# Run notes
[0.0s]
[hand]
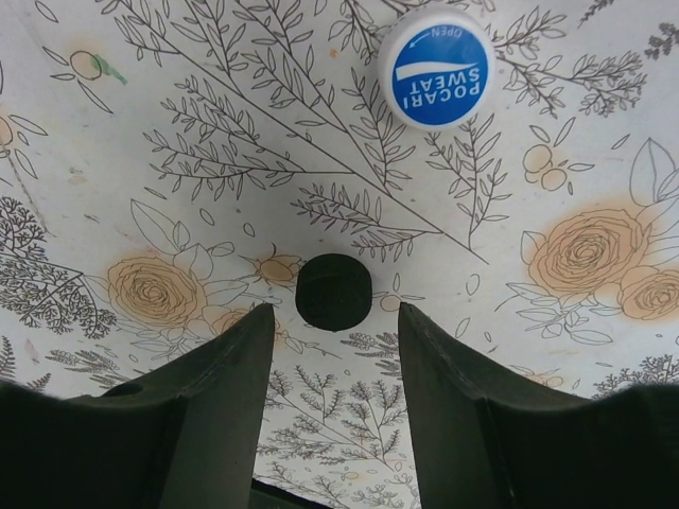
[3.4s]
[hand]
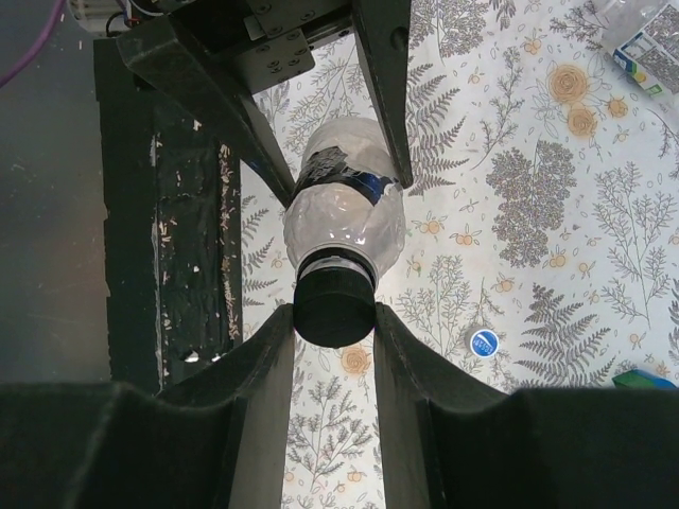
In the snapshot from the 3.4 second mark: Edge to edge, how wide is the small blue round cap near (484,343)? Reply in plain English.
Edge to edge, the small blue round cap near (484,343) spans 2.8 cm.
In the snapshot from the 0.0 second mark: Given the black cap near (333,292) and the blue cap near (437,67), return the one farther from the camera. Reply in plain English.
Between the black cap near (333,292) and the blue cap near (437,67), the more distant from the lens is the black cap.
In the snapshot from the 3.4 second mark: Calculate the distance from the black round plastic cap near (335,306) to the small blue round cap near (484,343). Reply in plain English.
The actual distance between the black round plastic cap near (335,306) and the small blue round cap near (484,343) is close to 31.0 cm.
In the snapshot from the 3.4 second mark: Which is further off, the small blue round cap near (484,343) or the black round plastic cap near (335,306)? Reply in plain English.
Comparing the small blue round cap near (484,343) with the black round plastic cap near (335,306), the object at greater depth is the small blue round cap.
